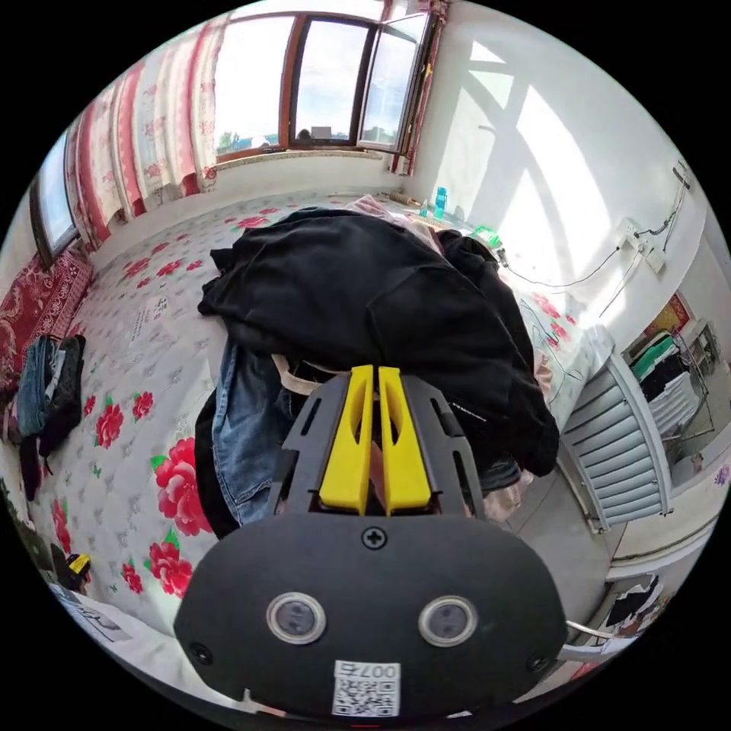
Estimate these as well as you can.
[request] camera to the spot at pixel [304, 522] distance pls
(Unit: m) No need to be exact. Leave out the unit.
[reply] 0.05
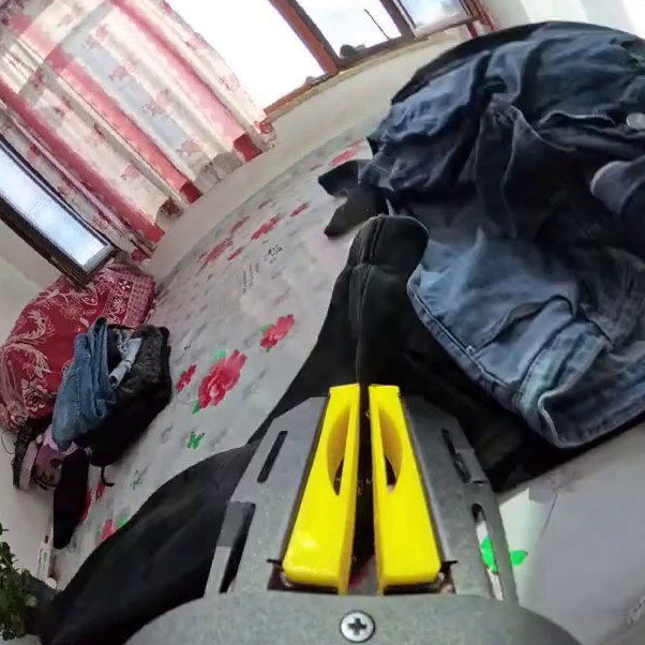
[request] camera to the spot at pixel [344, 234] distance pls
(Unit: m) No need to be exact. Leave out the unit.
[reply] 0.84
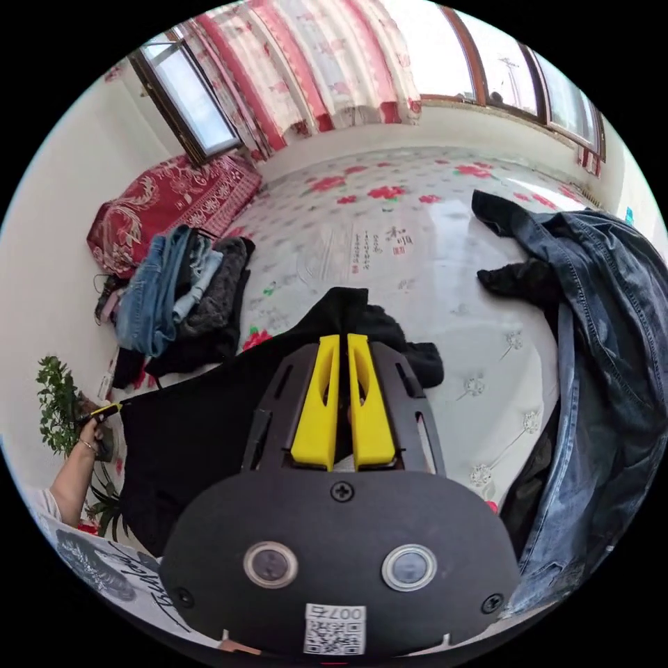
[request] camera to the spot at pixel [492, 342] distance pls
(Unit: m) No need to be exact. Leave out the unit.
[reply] 0.32
